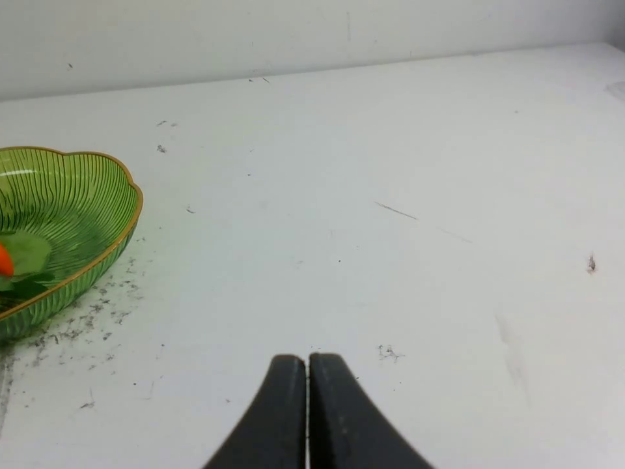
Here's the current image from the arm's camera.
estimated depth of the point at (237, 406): 30 centimetres
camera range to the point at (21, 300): 35 centimetres
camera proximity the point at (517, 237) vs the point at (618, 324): the point at (618, 324)
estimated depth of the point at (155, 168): 54 centimetres
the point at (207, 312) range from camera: 36 centimetres
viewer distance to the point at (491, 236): 42 centimetres
